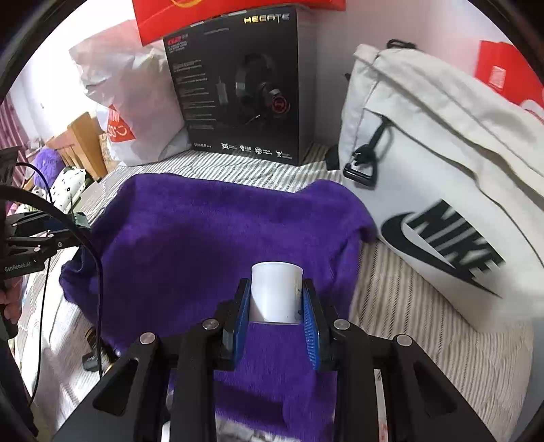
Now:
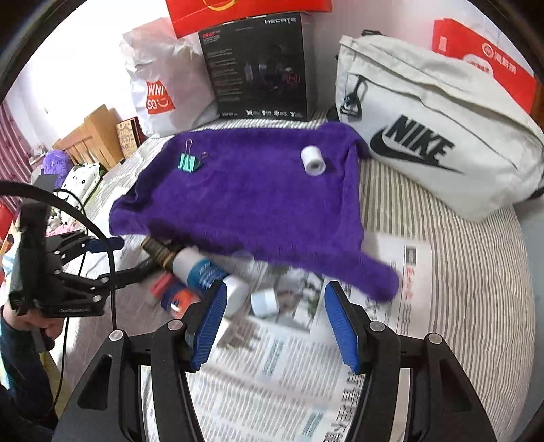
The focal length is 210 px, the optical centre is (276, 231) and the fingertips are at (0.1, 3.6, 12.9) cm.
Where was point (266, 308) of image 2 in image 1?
out of view
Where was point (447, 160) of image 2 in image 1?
[486, 280]
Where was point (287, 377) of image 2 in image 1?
out of view
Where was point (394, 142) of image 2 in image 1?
[419, 237]
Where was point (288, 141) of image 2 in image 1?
[261, 209]
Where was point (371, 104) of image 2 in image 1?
[394, 170]
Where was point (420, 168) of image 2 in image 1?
[444, 277]
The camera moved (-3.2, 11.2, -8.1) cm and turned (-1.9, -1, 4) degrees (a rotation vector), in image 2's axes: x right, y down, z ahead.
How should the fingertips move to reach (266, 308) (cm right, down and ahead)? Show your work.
In image 1: out of view, so can't triangulate
Estimated depth ~ 17.2 cm
Right of the camera ~ -0.9 cm
Down from the camera ~ 6.7 cm
From the fingertips = (right, down, depth) - fingertips = (-0.9, 6.7, 17.2) - (0.1, 3.6, 12.9) = (-1.0, 3.1, 4.3) cm
Would closing now pinch that exact spot? no
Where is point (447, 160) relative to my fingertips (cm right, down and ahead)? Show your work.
In image 1: (486, 280)
Lens distortion: too large to triangulate
Estimated depth ~ 18.7 cm
Right of the camera ~ 21.6 cm
Down from the camera ~ -8.9 cm
From the fingertips = (right, down, depth) - fingertips = (21.6, -8.9, 18.7) - (0.1, 3.6, 12.9) = (21.5, -12.5, 5.8) cm
Would closing now pinch that exact spot? no
